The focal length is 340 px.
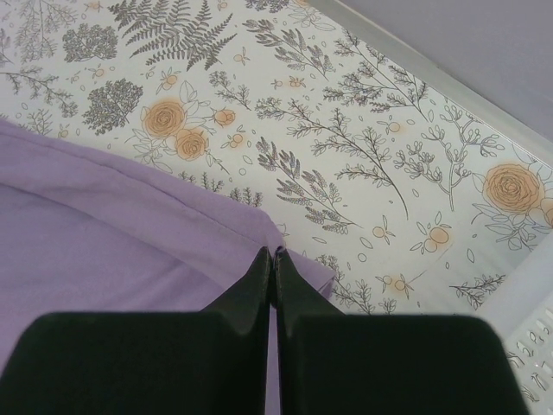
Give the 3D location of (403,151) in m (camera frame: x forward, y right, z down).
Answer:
(0.266, 0.099, -0.047)

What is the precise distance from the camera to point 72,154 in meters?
0.27

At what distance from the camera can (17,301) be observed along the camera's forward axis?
0.884 ft

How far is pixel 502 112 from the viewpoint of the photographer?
0.881ft

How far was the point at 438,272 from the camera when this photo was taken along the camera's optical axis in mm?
233

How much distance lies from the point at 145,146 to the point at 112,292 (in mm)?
128

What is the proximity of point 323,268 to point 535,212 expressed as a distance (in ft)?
0.51

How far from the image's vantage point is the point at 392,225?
0.25 meters

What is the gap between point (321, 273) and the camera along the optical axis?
0.23 m

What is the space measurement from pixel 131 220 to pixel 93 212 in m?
0.04

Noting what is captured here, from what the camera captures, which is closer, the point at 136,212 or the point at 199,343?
the point at 199,343

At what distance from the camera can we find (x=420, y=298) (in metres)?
0.23

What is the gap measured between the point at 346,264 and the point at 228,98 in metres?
0.18

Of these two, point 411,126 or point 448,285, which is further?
point 411,126

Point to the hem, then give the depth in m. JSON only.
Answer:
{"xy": [130, 199], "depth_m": 0.249}

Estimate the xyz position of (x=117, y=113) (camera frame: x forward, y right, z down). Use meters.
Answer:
(0.319, -0.150, -0.092)

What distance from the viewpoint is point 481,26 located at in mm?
248

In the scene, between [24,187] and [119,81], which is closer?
[24,187]
